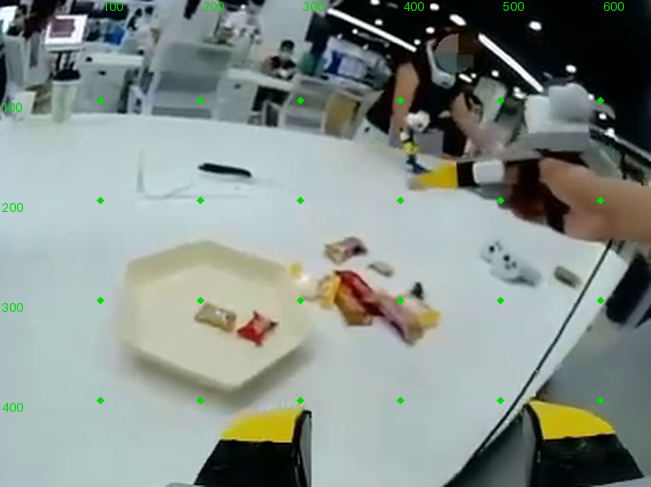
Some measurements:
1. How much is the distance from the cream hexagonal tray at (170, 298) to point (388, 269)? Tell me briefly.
342 mm or so.
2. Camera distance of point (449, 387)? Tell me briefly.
I'd estimate 355 mm.
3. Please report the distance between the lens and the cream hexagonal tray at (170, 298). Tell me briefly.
359 mm.
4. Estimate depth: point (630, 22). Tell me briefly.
The depth is 2090 mm.
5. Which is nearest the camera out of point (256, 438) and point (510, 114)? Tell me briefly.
I'd say point (256, 438).
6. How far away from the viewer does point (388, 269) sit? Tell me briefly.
Looks like 561 mm.
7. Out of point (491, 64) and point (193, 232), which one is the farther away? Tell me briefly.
Point (491, 64), by depth.
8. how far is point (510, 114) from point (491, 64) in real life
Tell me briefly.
Close to 857 mm.
